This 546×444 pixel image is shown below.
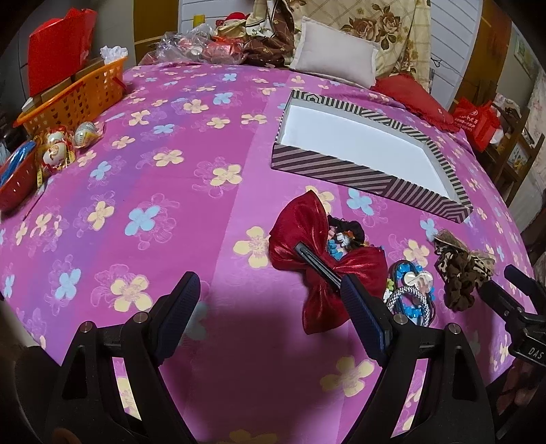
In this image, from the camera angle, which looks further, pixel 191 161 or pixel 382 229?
pixel 191 161

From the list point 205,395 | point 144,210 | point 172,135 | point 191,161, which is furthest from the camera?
point 172,135

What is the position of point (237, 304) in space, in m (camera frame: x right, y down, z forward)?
(-0.025, 0.062, 0.152)

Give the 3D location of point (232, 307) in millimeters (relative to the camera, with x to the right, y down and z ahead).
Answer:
(-28, 64, 150)

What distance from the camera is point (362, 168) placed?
0.715ft

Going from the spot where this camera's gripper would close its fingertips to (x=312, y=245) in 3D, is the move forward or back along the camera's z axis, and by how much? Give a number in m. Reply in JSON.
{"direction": "forward", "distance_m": 0.019}

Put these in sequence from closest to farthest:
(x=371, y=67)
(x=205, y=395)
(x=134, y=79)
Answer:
(x=205, y=395) < (x=134, y=79) < (x=371, y=67)

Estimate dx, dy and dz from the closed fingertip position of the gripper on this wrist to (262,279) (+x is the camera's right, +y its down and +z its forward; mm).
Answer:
(-6, 11, 37)

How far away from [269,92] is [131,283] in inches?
16.84

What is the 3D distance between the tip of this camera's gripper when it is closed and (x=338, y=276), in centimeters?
5.0

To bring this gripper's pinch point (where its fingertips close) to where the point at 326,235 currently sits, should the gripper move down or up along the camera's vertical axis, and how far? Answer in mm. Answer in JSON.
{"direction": "up", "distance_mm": 26}

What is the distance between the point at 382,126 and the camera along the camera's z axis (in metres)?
0.367

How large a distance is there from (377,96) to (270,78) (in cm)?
32.9

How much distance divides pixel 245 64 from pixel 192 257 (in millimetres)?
941

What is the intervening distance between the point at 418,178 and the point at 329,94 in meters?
0.303

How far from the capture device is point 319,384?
119 millimetres

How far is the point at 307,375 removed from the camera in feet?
0.406

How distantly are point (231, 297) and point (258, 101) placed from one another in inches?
14.73

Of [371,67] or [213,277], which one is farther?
[371,67]

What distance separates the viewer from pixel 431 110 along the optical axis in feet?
1.820

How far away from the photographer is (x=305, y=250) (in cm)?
14.6

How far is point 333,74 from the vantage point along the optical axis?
73.0cm

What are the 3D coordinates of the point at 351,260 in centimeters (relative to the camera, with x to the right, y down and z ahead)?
(6.1, 2.8, 14.8)

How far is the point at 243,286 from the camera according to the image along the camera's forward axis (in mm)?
161

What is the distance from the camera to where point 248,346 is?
0.438ft

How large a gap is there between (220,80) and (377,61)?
88.6cm

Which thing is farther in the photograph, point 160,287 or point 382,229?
point 382,229
